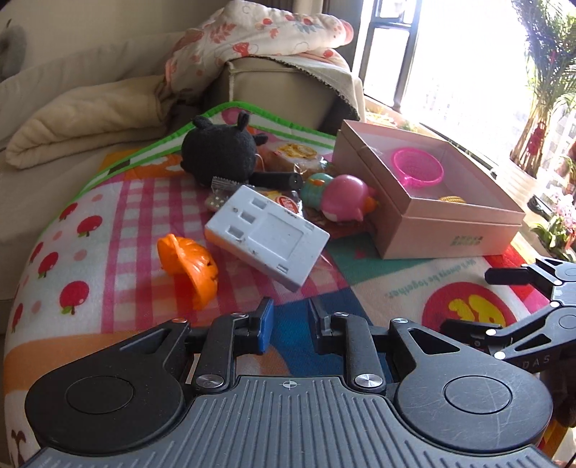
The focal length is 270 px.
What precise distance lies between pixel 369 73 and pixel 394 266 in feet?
11.004

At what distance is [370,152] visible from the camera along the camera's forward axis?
261mm

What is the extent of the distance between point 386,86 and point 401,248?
3066 millimetres

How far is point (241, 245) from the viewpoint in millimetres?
177

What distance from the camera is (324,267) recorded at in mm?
226

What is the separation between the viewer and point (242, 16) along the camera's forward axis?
38.8 cm

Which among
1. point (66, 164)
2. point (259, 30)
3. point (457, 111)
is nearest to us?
point (259, 30)

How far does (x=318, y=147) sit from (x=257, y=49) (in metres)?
0.221

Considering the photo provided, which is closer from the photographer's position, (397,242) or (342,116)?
(397,242)

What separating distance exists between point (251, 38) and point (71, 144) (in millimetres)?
465

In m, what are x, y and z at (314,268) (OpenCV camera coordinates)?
(0.022, 0.026, 0.223)

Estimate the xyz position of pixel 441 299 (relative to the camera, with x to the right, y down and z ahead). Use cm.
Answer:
(13.8, 5.6, 21.1)

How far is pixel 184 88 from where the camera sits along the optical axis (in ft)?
1.504

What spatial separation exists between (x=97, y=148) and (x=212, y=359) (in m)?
0.647

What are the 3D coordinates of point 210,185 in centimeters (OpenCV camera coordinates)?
(-8.6, -5.8, 28.5)

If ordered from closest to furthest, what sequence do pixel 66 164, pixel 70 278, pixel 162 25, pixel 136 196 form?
1. pixel 70 278
2. pixel 136 196
3. pixel 66 164
4. pixel 162 25

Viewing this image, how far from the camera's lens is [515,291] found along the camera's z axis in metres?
0.225

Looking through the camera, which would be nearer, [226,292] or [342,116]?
[226,292]

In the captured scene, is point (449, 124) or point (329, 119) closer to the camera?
point (329, 119)

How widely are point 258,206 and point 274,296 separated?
6.8 cm

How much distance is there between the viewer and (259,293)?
0.197 metres

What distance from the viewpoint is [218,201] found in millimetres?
252

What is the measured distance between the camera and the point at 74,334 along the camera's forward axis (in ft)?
0.451
